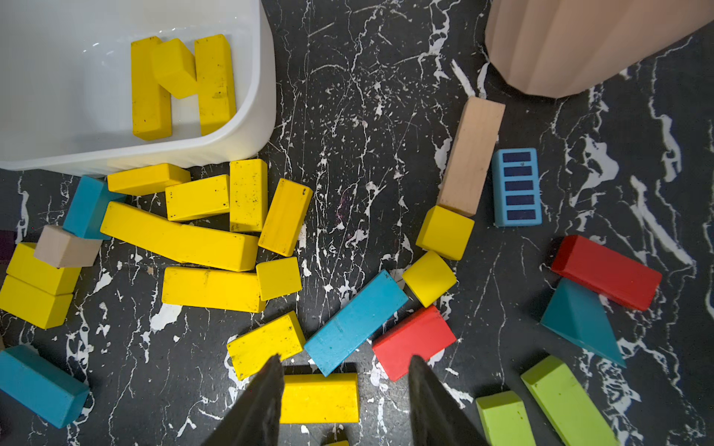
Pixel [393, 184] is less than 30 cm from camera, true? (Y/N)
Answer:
Y
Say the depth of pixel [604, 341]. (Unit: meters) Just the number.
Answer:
0.168
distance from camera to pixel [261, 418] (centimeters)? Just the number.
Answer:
6.9
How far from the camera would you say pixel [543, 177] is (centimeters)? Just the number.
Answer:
21.0
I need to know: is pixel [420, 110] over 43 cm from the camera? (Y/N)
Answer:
N
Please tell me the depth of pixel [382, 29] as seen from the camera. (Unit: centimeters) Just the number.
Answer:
23.8
